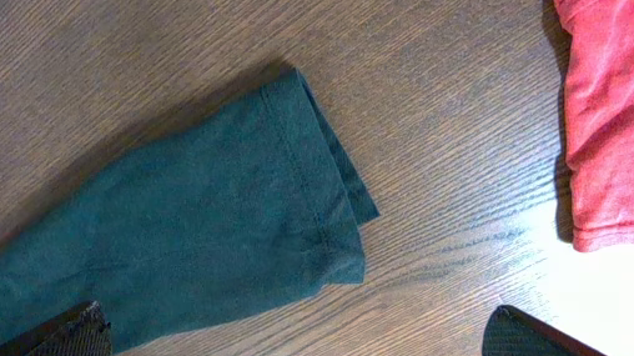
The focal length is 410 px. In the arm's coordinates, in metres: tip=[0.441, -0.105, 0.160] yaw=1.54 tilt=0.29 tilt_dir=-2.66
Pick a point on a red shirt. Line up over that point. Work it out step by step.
Red shirt: pixel (632, 90)
Where the gripper would land: (334, 187)
Gap right in the image: about 0.159 m
Gap up in the image: about 0.058 m
Image right, in the arm's axes = (cos(yaw), sin(yaw)) = (cos(1.54), sin(1.54)) = (0.031, 1.000)
Image up, in the arm's axes = (-sin(yaw), cos(yaw)) = (-1.000, 0.031)
Move = gap right * image right + gap up * image up = 0.159 * (0.031, 1.000) + 0.058 * (-1.000, 0.031) = (-0.053, 0.161) m
New position = tip + move = (0.441, -0.105) + (-0.053, 0.161) = (0.388, 0.056) m
Distance to move = sqrt((-0.053)^2 + 0.161^2) = 0.169 m
Lined up before the move (within 0.02 m)? 0.169 >= 0.02, so no
